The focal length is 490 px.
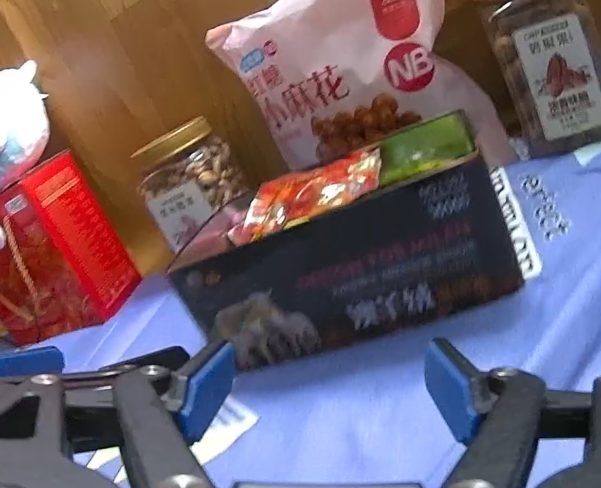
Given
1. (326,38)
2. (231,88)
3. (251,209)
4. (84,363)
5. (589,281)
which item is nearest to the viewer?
(589,281)

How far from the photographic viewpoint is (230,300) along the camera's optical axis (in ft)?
0.934

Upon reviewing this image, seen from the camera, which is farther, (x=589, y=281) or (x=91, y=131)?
(x=91, y=131)

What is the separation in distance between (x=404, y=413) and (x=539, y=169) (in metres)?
0.232

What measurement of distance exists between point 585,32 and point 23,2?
61.8cm

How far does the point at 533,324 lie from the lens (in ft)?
0.720

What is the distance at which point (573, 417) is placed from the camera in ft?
0.259

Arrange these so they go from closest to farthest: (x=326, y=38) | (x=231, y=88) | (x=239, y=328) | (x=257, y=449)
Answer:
(x=257, y=449)
(x=239, y=328)
(x=326, y=38)
(x=231, y=88)

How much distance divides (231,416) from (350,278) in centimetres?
10.8

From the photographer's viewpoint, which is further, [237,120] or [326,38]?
[237,120]

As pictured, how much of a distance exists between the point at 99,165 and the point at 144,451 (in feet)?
1.899

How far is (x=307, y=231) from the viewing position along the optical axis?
25.3 cm

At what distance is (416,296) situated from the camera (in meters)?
0.259

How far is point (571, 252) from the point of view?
0.804 ft

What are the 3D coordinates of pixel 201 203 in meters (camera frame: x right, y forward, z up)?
(-0.095, 0.461, 0.039)

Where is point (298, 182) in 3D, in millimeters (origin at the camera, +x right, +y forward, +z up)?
(-2, 346, 44)

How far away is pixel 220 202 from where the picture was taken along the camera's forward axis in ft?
1.544

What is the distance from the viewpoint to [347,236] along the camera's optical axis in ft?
0.822

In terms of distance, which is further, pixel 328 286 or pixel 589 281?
pixel 328 286

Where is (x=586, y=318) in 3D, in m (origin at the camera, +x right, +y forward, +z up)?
(0.127, 0.189, -0.034)

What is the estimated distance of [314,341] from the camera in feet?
0.943

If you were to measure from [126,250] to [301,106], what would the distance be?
1.017 ft

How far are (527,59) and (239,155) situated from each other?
32.4cm
